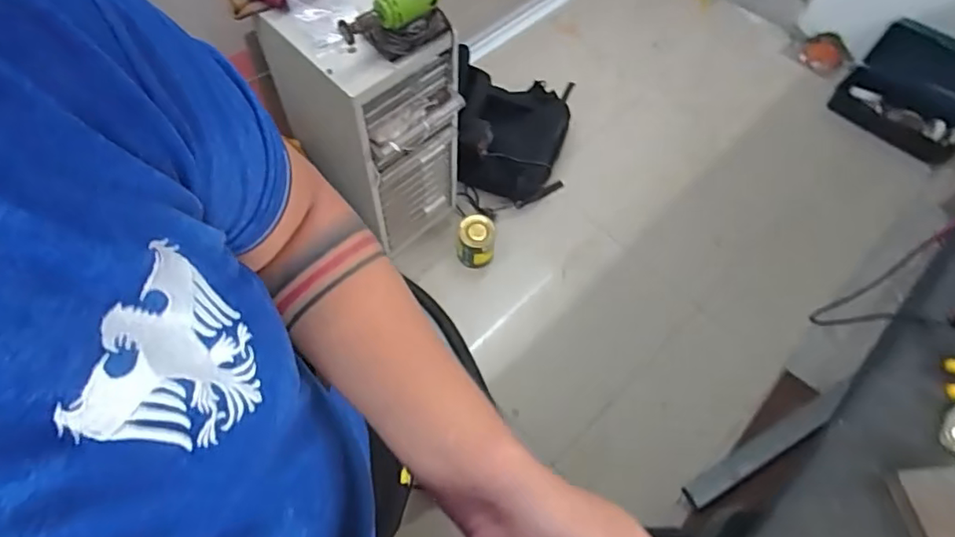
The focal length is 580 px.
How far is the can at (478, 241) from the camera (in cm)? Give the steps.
Edges: (476, 213), (476, 269)
True span ≈ 16.0 cm
Span in the image = 269 − 213 = 56 px
Depth = focal length × true span ÷ span in the image = 580 × 16.0 ÷ 56 = 165.7 cm
